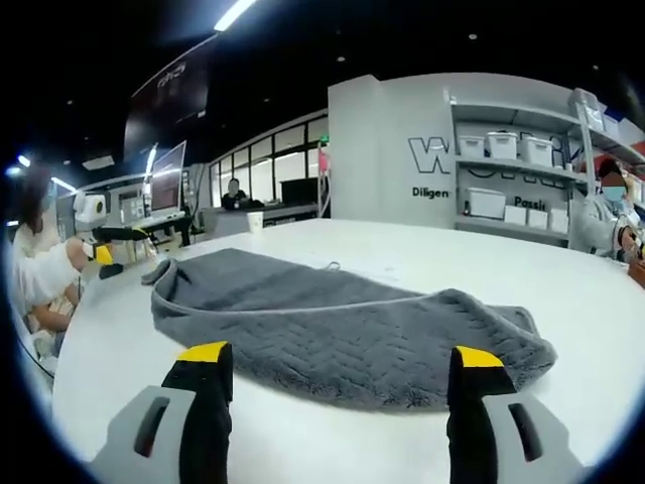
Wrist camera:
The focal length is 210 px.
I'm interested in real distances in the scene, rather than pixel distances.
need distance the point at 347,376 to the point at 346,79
3431 mm

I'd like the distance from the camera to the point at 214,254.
530 mm

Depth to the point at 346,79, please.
2360 mm

